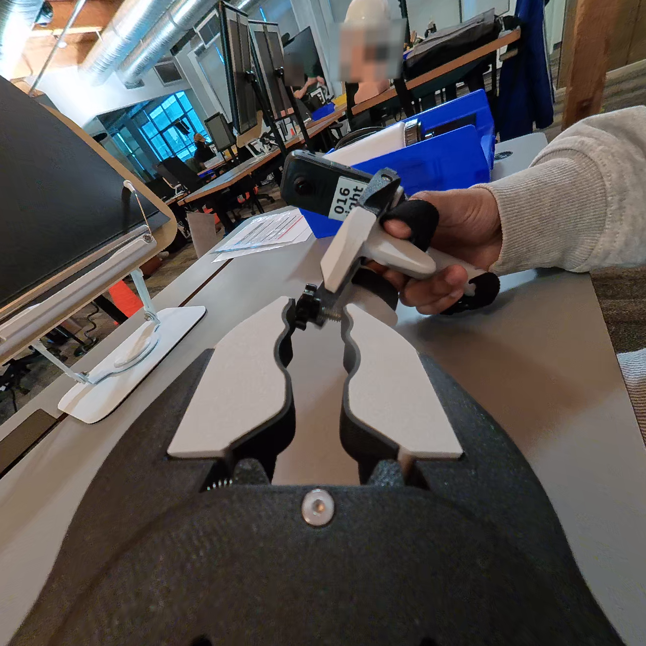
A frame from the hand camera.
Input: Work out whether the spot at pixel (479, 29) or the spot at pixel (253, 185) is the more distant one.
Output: spot at pixel (253, 185)
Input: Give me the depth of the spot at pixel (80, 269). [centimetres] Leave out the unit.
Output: 32.1
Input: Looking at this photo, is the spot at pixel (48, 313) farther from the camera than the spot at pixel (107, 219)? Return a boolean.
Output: False
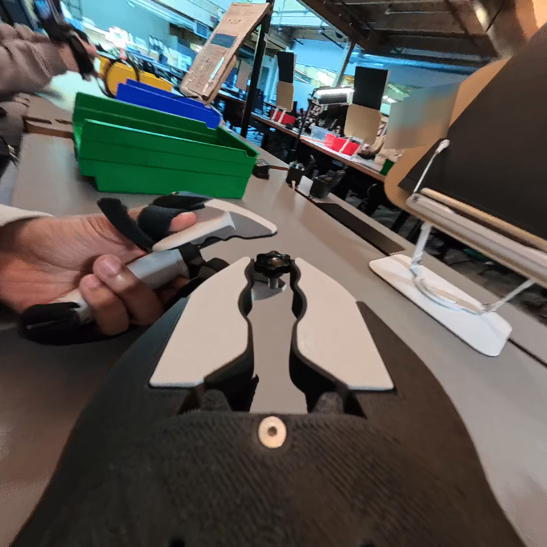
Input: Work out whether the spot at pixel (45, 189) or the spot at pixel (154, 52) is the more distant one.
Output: spot at pixel (154, 52)
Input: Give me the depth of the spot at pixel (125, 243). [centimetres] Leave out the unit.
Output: 15.8
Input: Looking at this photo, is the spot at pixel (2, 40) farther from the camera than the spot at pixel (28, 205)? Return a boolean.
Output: True
